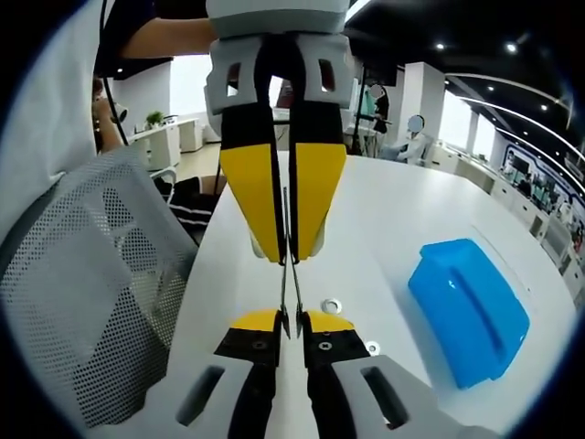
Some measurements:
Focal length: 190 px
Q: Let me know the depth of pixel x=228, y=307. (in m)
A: 0.162 m.
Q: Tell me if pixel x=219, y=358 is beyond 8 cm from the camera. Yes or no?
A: No.
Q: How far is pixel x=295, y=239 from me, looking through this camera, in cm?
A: 7.5 cm.
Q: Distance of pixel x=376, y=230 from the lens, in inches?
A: 11.1 in.
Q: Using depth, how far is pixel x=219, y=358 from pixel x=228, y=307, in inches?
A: 4.7 in.
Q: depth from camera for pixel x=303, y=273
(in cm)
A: 20.7 cm.
